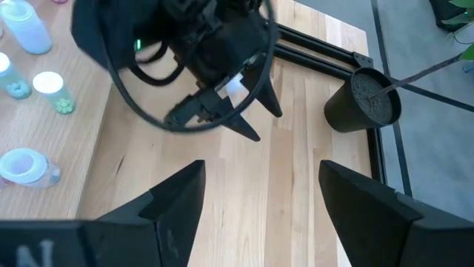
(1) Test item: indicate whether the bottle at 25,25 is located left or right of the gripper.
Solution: left
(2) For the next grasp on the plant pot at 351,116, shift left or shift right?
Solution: right
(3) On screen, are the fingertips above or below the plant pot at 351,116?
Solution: below
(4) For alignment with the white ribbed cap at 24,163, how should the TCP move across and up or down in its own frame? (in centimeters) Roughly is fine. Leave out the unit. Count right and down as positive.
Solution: (-22, 5)
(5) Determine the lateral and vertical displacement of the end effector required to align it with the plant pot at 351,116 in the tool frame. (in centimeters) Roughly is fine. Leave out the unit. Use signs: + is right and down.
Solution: (20, 7)
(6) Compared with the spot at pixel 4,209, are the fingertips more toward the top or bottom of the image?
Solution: top
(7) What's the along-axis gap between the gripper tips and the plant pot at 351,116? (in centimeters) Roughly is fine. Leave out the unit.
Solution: 34
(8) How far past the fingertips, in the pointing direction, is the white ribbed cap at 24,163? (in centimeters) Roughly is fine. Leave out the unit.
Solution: 10
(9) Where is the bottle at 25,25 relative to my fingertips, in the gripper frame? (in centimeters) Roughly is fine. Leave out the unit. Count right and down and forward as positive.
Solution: (-26, -8, 21)
